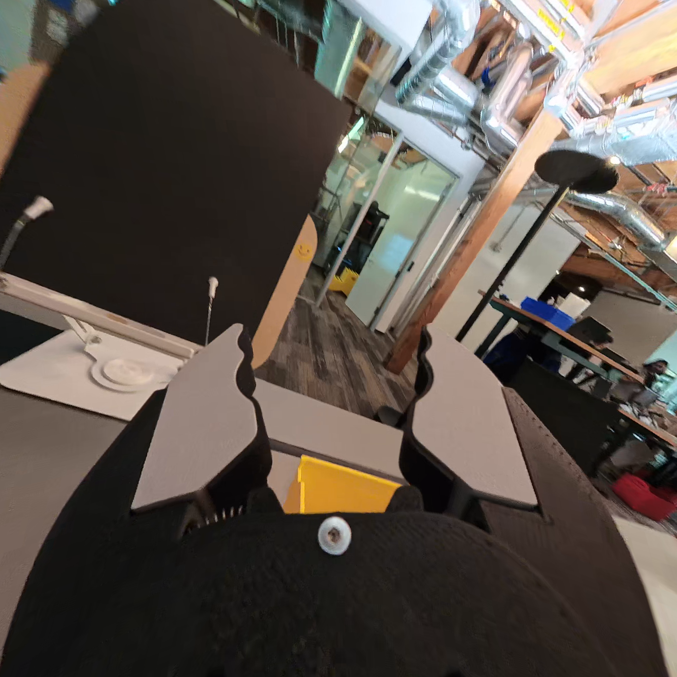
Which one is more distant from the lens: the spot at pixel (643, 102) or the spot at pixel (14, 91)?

the spot at pixel (643, 102)

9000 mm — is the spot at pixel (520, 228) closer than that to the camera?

yep

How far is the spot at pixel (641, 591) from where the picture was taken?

47 mm

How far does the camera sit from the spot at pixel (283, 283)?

373 mm

